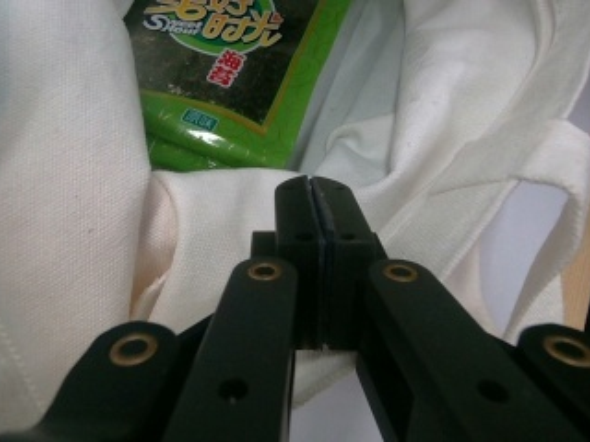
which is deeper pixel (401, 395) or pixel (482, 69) pixel (482, 69)
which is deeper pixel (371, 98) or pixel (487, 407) pixel (371, 98)
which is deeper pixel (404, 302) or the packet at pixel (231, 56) the packet at pixel (231, 56)
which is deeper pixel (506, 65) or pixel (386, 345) pixel (506, 65)
